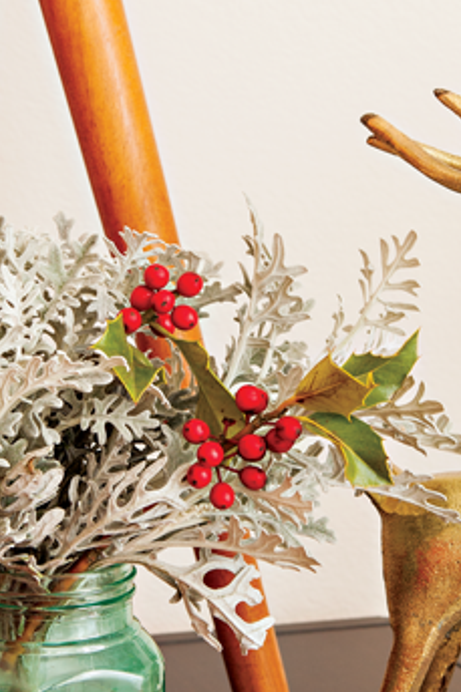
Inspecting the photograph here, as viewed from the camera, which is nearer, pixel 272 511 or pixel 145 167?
pixel 272 511

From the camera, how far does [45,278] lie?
2.04ft

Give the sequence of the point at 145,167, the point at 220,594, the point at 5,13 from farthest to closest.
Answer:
the point at 5,13
the point at 145,167
the point at 220,594

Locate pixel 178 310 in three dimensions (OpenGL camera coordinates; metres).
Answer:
(-0.02, 0.01, -0.58)

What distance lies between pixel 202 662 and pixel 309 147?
380 millimetres

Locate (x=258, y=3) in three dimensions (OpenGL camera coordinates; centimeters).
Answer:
(2, 25, -115)

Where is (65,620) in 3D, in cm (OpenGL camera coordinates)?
(-6, -11, -62)

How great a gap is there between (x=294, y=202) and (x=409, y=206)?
0.09 meters

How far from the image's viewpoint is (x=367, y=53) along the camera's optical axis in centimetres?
117

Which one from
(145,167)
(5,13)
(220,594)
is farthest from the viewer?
(5,13)

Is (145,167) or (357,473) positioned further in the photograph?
(145,167)

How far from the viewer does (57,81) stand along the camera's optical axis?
44.3 inches

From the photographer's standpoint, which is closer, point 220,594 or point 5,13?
point 220,594

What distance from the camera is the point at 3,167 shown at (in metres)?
1.12

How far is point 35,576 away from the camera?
590 millimetres

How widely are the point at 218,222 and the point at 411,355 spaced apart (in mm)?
568

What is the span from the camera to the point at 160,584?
1173 millimetres

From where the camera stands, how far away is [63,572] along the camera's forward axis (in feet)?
1.98

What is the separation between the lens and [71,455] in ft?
2.03

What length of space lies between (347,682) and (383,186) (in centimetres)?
37

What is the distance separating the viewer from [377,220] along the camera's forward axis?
46.6 inches

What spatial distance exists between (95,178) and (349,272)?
385 millimetres

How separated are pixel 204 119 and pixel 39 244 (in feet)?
1.72
